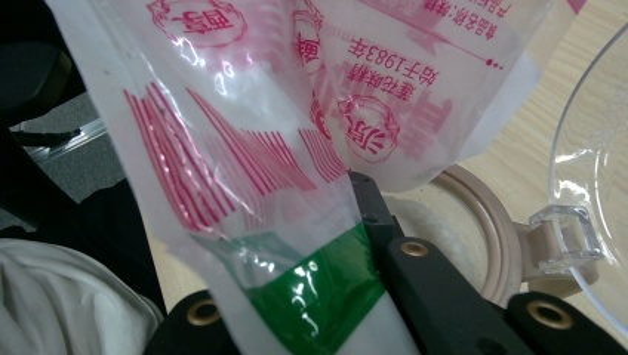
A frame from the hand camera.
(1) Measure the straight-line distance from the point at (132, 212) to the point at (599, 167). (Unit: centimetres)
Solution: 40.6 cm.
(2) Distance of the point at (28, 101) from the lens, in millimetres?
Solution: 281 mm.
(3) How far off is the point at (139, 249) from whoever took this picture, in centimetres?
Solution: 33.7 cm.
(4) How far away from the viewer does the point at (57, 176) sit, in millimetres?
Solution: 1240 mm.
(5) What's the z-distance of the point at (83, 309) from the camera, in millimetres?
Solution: 276 mm.
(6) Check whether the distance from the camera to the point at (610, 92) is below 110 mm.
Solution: No.
